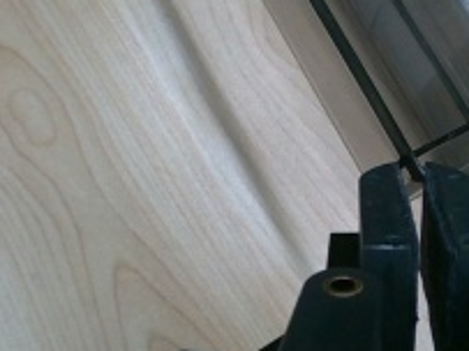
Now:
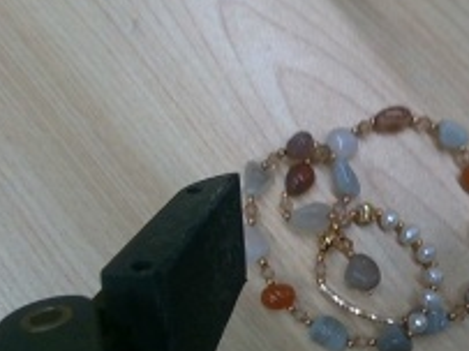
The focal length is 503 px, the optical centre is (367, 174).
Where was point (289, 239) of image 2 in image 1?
out of view
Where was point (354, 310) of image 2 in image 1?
out of view
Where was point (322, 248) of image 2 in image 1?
out of view
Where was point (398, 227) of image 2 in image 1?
out of view
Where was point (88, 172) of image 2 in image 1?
out of view
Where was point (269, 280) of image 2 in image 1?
out of view
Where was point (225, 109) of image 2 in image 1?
out of view
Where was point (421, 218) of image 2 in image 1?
out of view
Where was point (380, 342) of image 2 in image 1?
out of view
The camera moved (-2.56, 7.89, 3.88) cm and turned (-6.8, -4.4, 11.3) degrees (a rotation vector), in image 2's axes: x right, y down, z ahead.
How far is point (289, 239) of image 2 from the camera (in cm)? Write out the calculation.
Match in image 1: out of view, so can't triangulate
Depth by eye ≈ 14.0 cm
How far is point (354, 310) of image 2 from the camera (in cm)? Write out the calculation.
Match in image 1: out of view, so can't triangulate
Depth by eye ≈ 13.8 cm
